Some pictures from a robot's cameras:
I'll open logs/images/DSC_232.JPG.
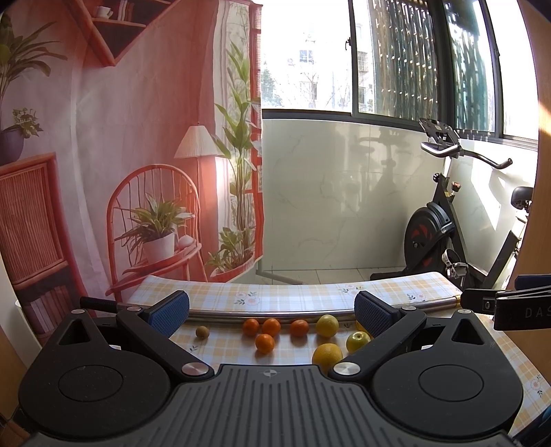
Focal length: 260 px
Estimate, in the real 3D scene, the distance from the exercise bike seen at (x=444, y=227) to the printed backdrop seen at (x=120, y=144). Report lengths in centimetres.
142.3 cm
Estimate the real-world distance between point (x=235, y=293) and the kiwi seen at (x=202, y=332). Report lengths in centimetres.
18.3 cm
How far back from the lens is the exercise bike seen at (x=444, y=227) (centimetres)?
110.0 cm
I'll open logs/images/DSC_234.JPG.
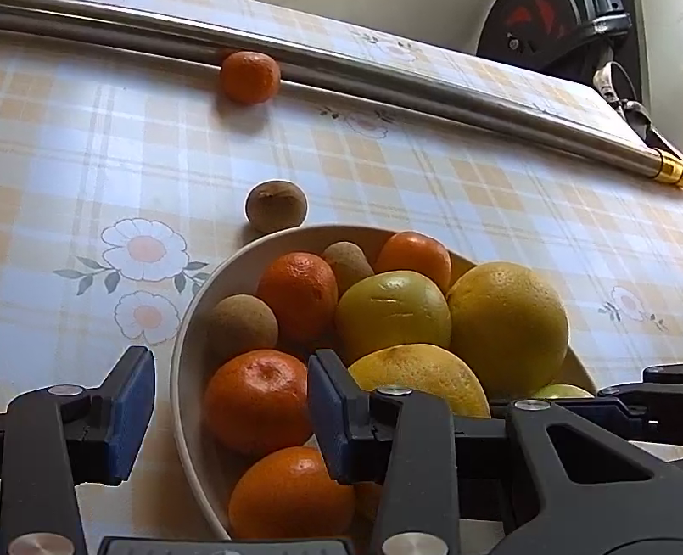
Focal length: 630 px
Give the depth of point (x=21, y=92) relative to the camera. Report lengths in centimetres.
30.8 cm
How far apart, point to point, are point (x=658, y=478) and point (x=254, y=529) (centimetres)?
13.1 cm
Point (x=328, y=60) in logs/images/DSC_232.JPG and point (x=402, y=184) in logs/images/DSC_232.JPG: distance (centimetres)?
95.1 cm
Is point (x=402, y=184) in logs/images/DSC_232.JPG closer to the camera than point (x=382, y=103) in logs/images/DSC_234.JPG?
Nope
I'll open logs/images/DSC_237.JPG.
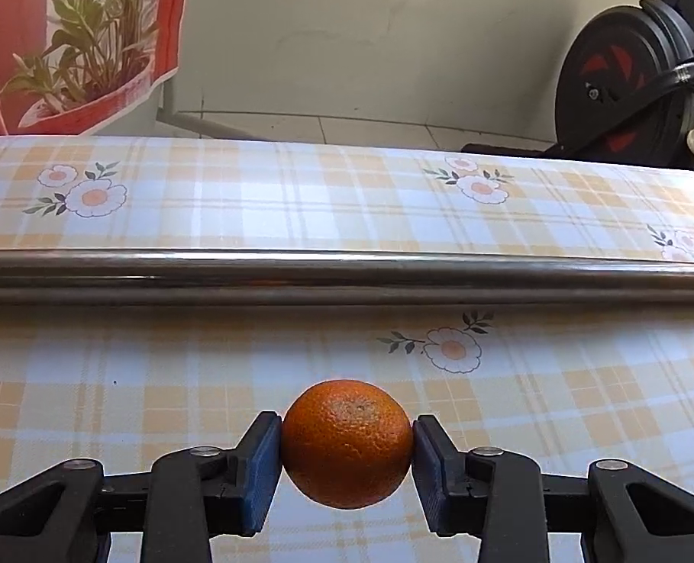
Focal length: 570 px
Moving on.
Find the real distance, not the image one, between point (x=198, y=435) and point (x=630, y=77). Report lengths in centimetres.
119.8 cm
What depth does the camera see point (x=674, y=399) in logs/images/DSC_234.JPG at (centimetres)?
18.9 cm
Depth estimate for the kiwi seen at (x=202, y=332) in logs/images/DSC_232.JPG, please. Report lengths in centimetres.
47.4 cm
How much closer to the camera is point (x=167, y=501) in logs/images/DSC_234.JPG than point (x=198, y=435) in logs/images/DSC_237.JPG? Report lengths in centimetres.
3.0 cm
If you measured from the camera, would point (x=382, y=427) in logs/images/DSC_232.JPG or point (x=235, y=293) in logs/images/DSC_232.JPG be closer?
Point (x=382, y=427) in logs/images/DSC_232.JPG
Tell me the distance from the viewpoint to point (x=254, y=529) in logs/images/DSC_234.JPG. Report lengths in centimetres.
17.6 cm
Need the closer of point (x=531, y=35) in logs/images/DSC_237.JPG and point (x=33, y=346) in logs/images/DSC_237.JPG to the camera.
Point (x=33, y=346) in logs/images/DSC_237.JPG
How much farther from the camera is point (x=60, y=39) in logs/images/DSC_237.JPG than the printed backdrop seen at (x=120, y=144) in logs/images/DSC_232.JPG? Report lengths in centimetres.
11.1 cm
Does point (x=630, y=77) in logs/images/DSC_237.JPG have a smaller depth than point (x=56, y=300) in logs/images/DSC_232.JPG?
Nope
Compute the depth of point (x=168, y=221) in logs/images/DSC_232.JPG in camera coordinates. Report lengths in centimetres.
85.3 cm
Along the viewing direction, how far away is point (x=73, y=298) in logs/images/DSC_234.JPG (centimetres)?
23.5 cm
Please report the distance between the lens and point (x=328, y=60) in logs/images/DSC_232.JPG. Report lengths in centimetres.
136.7 cm
